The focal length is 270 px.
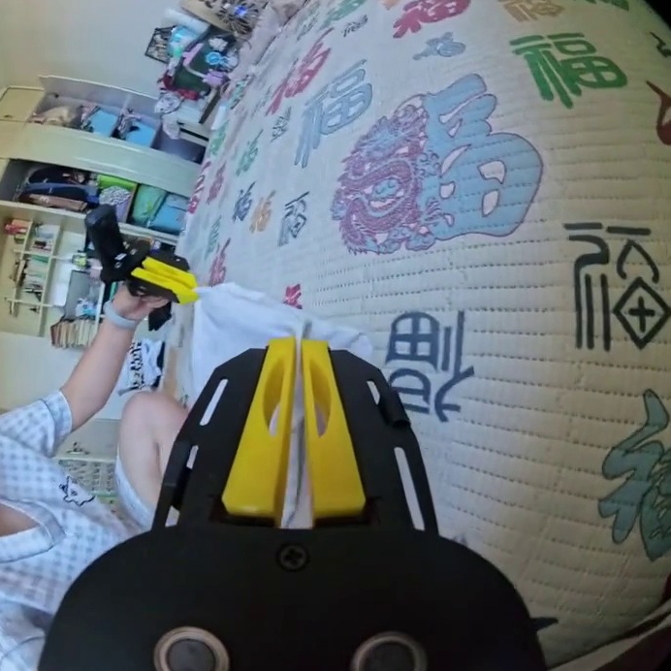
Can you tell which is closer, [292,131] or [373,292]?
[373,292]

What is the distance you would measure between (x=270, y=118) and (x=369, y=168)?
397 mm

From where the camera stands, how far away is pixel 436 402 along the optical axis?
174 millimetres

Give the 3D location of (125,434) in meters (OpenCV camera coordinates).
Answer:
(-0.429, 0.207, 0.430)

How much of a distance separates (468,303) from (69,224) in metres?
3.319

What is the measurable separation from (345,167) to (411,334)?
0.199 metres

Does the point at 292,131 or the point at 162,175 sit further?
the point at 162,175

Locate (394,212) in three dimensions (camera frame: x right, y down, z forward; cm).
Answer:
(5.1, -10.2, 21.6)

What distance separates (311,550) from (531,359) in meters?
0.154

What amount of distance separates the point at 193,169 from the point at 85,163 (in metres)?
1.113

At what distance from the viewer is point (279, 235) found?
1.125 feet

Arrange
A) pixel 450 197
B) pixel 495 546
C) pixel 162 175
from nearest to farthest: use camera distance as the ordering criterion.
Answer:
pixel 495 546 → pixel 450 197 → pixel 162 175

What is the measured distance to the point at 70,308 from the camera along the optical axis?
186.7cm

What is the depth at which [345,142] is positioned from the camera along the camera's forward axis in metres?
0.274

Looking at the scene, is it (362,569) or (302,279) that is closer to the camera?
(362,569)

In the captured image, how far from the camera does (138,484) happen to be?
0.413 meters

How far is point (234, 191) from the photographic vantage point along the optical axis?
51.6cm

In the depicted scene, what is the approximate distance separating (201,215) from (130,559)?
92.2 centimetres

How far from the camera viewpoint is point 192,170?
227.4 centimetres

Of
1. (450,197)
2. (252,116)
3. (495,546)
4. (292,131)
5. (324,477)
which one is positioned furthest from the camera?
(252,116)

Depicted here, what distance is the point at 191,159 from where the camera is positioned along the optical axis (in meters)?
2.288

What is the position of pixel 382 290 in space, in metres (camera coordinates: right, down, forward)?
(0.038, -0.036, 0.215)

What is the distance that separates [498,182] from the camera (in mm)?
157
